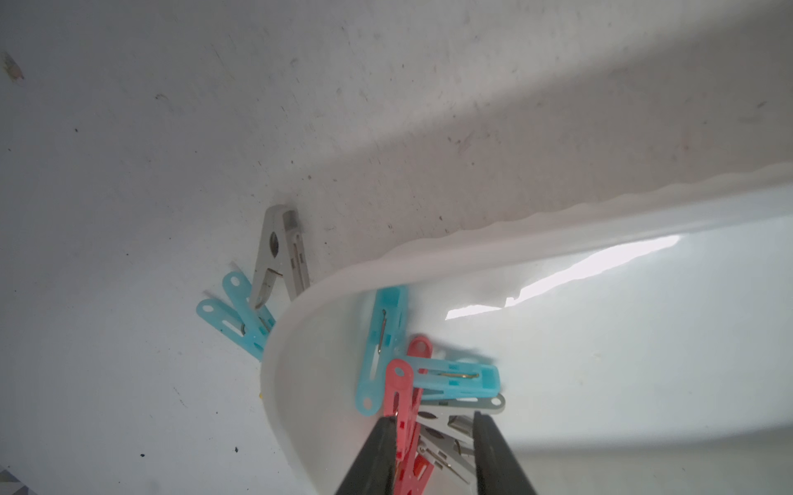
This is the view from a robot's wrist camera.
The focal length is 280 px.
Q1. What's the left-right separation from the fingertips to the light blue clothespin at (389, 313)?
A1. The sideways correction needed to align the end effector with the light blue clothespin at (389, 313) is 1.1 centimetres to the left.

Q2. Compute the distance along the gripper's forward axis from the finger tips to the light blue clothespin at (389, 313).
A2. The gripper's remaining advance to be level with the light blue clothespin at (389, 313) is 4.3 centimetres.

